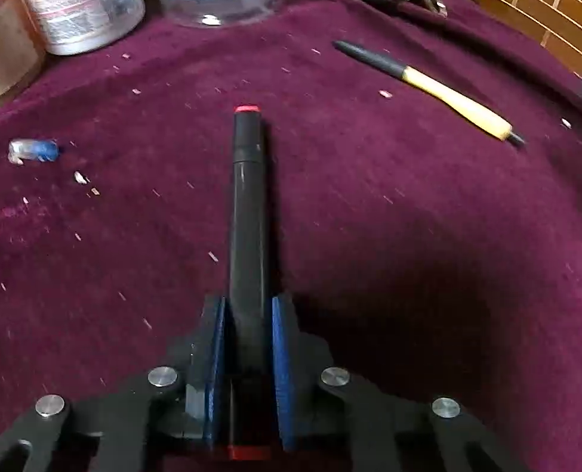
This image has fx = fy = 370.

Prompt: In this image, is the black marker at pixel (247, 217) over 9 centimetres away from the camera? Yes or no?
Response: yes

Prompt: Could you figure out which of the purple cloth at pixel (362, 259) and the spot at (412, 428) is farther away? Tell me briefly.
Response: Farther: the purple cloth at pixel (362, 259)

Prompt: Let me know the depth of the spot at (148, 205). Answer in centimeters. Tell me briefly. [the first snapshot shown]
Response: Around 15.3 centimetres.

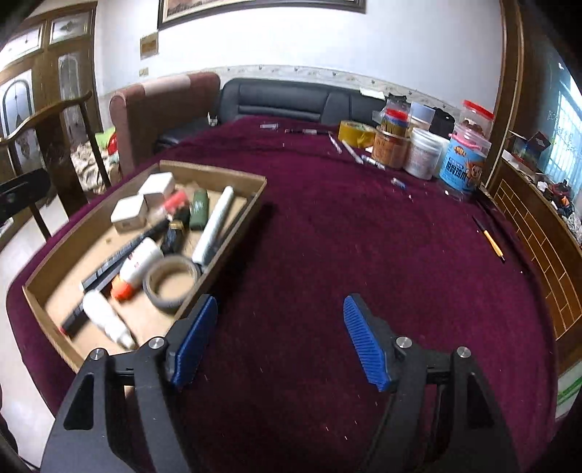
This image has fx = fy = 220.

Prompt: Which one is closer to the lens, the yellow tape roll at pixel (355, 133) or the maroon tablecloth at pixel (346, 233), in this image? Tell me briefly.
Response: Pretty sure it's the maroon tablecloth.

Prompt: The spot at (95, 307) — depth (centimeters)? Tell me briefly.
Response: Roughly 14.7 centimetres.

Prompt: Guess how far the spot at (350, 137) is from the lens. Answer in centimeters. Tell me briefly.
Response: It's about 54.6 centimetres away.

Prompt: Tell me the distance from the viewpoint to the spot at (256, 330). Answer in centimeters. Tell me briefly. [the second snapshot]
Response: Roughly 18.4 centimetres.

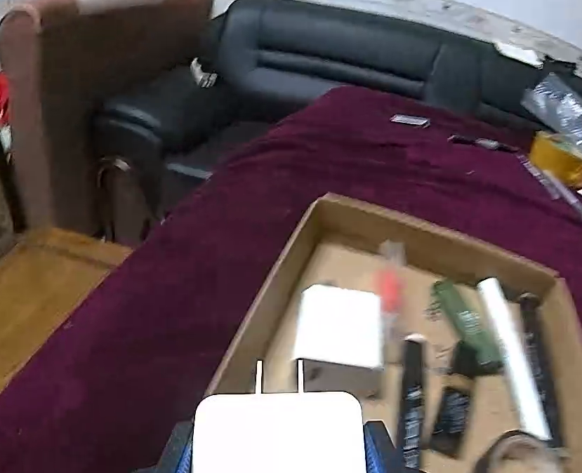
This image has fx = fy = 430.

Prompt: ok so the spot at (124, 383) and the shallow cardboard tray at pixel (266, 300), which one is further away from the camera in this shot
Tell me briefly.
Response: The shallow cardboard tray at pixel (266, 300), I'd say.

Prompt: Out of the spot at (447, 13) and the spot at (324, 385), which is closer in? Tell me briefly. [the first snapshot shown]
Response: The nearer one is the spot at (324, 385).

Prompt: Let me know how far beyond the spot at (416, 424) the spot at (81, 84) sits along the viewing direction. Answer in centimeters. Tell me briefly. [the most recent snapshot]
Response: 96.7 centimetres behind.

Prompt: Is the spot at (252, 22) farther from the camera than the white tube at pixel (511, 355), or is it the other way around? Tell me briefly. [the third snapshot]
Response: The farther one is the spot at (252, 22).

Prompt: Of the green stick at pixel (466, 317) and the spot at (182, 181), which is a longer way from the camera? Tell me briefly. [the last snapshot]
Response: It would be the spot at (182, 181).

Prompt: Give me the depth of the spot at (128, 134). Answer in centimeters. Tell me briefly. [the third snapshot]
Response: The spot at (128, 134) sits about 124.1 centimetres away.

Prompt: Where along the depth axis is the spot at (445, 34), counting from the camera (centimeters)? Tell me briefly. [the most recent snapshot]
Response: The spot at (445, 34) sits about 143.6 centimetres away.

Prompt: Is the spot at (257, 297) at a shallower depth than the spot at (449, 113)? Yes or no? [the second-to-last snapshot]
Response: yes

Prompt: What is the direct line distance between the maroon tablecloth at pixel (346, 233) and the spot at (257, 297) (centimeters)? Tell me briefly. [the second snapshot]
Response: About 14.8 centimetres.

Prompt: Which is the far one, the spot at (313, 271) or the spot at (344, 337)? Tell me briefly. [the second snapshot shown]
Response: The farther one is the spot at (313, 271).

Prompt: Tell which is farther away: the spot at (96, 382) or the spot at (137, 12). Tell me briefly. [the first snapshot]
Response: Farther: the spot at (137, 12)

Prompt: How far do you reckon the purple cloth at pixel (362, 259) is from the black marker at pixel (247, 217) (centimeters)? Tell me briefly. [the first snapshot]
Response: Roughly 4.9 centimetres in a straight line.

